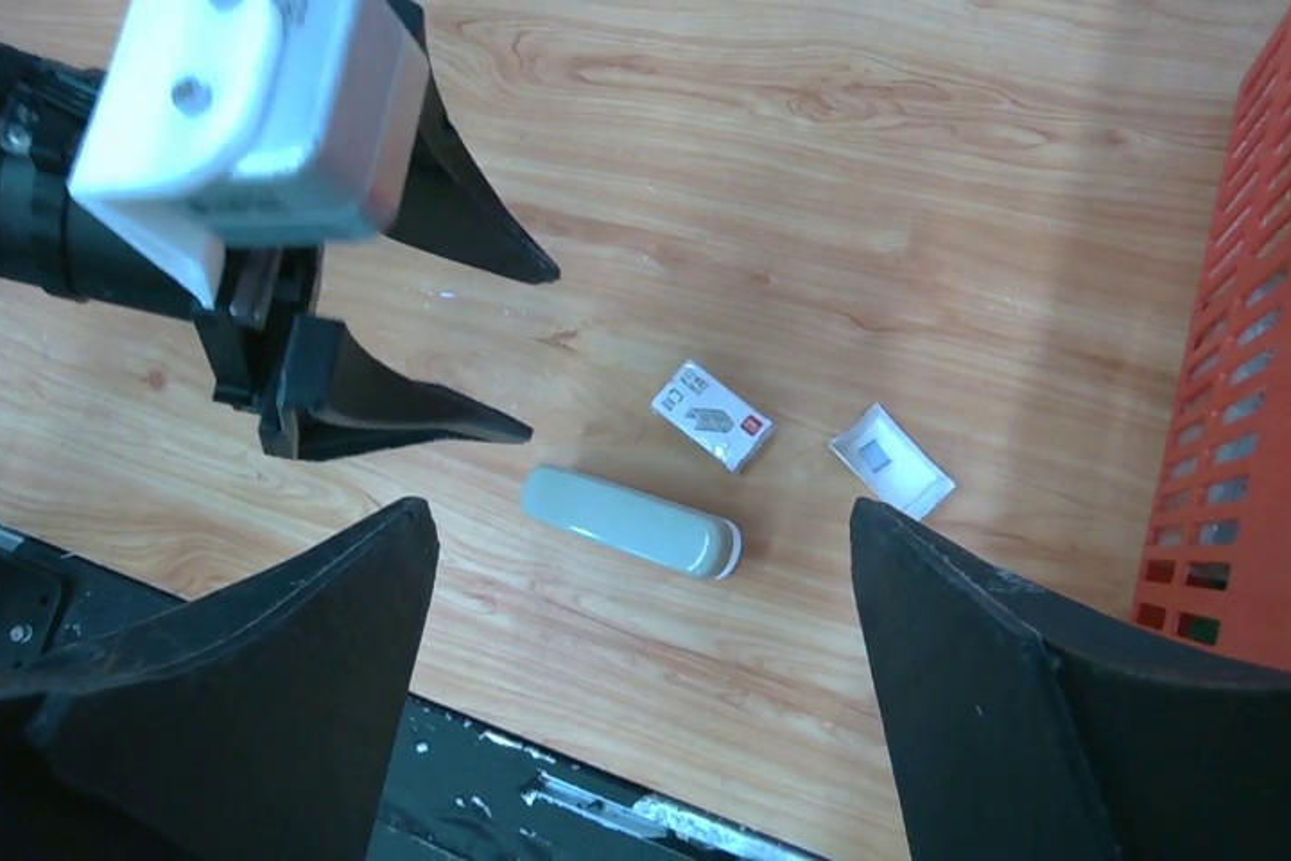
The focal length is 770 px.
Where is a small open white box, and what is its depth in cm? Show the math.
Location: (893, 461)
Endpoints: (853, 425), (934, 509)
Size in pixels = sqrt((934 - 853)^2 + (509 - 425)^2) = 117 px
Actual size: about 5.4 cm
Depth = focal length * actual size / size in pixels = 770 * 5.4 / 117 = 35.5 cm
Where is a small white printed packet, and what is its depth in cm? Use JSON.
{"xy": [714, 417], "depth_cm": 37.5}
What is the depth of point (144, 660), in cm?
7.3
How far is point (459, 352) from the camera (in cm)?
43.0
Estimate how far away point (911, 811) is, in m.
0.114
